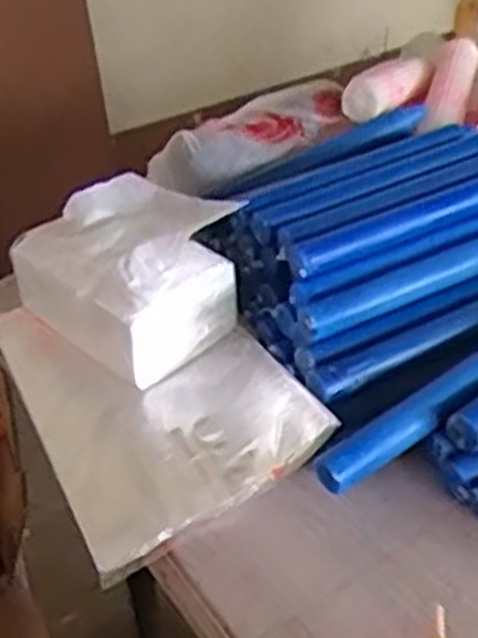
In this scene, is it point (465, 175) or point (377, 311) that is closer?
point (377, 311)

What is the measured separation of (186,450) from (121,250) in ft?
0.46

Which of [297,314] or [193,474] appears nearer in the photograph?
[193,474]

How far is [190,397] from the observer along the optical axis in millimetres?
576

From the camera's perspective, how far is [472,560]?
1.515 ft

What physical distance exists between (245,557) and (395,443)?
10.2 centimetres

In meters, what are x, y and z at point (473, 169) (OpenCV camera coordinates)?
(0.161, -0.102, 0.642)

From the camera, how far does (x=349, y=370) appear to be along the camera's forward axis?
535mm

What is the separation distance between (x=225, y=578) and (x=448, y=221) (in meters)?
0.28

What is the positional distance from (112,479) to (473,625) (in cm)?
21.7

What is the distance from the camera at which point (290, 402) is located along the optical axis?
1.757 ft

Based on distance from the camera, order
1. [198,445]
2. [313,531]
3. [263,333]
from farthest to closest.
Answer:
[263,333], [198,445], [313,531]

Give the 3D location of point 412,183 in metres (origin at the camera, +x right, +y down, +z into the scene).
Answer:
(0.118, -0.092, 0.636)

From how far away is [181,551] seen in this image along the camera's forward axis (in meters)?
0.48

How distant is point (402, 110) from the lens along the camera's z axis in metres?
0.74

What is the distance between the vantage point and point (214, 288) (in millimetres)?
589

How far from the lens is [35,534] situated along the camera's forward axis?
1.52 meters

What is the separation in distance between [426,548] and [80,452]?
21.3cm

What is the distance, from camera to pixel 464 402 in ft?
1.66

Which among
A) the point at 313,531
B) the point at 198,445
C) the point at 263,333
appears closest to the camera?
the point at 313,531

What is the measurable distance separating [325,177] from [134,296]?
0.17 metres

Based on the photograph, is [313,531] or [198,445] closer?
[313,531]

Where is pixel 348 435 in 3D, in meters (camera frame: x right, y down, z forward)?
(0.060, 0.064, 0.498)
